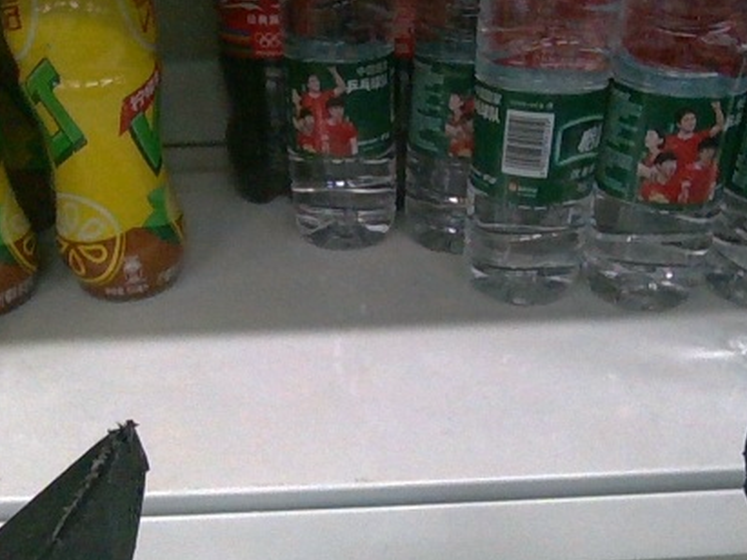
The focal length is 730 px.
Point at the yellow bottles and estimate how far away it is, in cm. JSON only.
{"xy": [88, 113], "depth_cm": 33.7}
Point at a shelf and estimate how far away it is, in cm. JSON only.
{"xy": [324, 388], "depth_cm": 33.6}
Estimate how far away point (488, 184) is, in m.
0.365
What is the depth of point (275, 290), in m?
0.409
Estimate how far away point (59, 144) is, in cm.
34.6
